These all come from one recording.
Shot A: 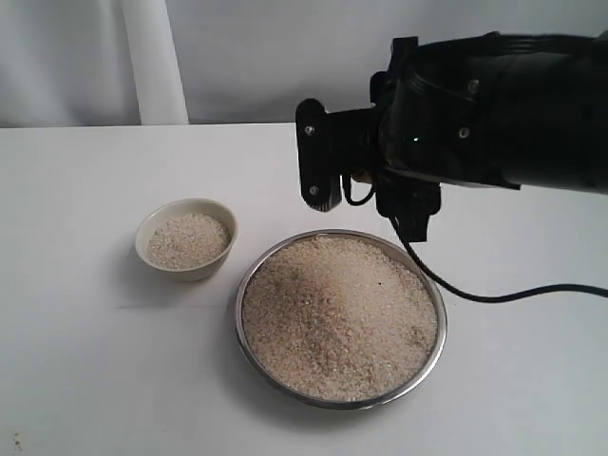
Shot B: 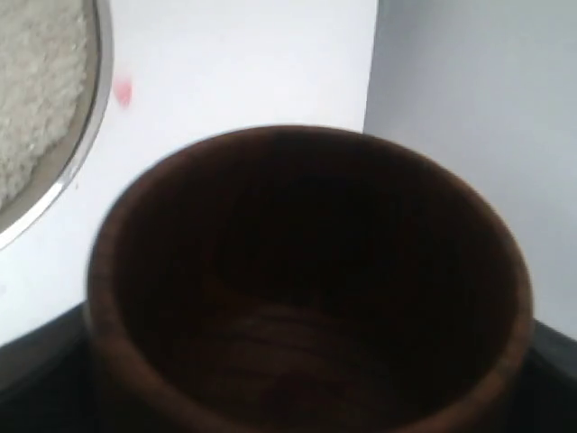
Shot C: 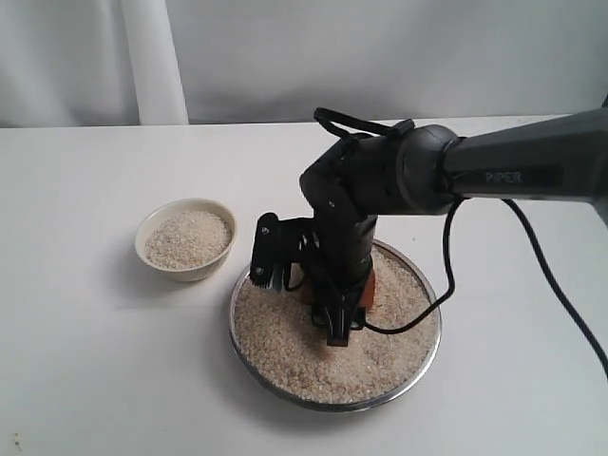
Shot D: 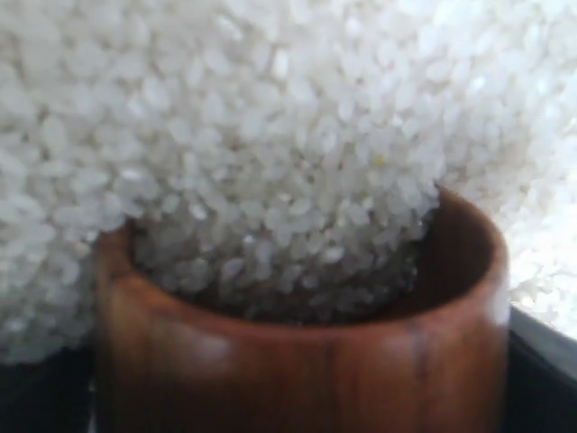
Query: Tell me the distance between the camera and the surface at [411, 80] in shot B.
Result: 498 mm
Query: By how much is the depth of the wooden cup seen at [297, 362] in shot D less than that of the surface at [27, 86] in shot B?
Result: 153 mm
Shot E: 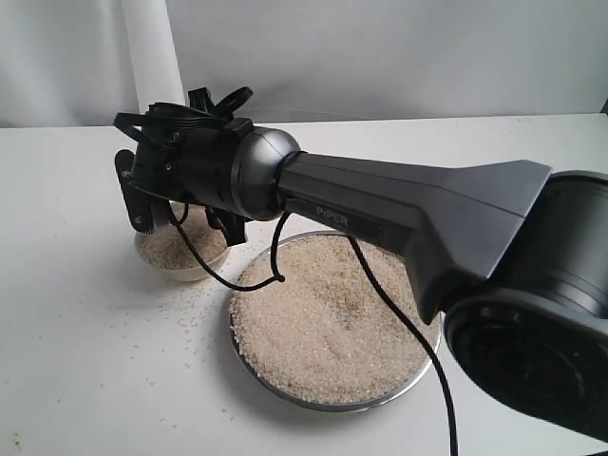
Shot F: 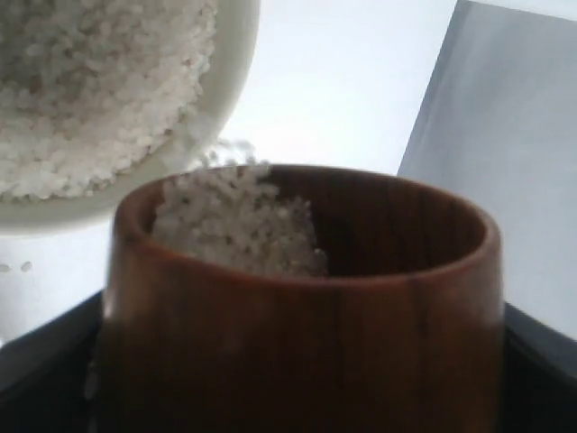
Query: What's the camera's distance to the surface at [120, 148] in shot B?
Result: 289 mm
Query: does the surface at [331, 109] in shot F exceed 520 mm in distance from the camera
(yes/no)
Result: No
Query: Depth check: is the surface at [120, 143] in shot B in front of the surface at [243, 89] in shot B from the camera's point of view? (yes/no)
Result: Yes
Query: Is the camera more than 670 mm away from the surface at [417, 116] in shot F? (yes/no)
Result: No
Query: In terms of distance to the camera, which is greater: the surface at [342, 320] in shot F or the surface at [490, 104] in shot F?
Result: The surface at [490, 104] in shot F
